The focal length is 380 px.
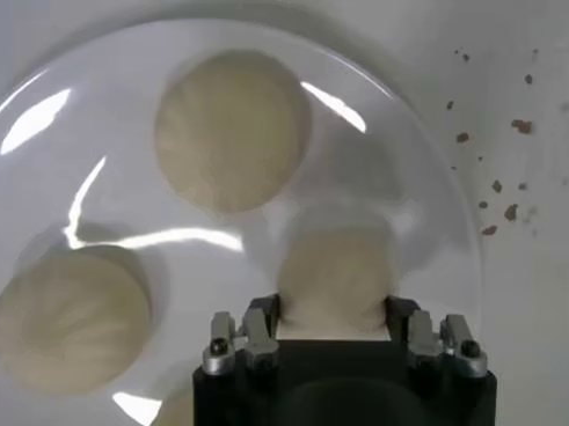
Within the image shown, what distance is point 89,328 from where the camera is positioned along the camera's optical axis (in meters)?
0.25

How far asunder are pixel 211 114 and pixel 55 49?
9.7 centimetres

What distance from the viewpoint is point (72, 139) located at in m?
0.23

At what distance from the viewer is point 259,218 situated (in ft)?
0.79

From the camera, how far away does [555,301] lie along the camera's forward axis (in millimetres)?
248

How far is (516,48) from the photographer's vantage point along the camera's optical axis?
0.758ft

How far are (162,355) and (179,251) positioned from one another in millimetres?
75

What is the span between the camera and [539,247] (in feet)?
0.80

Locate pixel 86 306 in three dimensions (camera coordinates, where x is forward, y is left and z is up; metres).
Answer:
(0.245, 0.123, -0.058)

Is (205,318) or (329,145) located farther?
(205,318)

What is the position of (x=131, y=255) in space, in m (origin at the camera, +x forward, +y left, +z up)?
(0.262, 0.102, -0.028)

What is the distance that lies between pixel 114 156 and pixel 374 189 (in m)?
0.16

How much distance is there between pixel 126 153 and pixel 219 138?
5.5 centimetres

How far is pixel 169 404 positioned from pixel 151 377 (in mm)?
22

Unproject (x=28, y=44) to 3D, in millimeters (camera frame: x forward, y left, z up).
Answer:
(235, 150, 99)

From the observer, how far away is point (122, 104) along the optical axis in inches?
8.87

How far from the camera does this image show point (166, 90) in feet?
0.73

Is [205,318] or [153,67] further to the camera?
[205,318]

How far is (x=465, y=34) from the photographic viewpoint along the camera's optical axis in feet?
0.76

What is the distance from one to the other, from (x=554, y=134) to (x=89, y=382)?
33.8cm
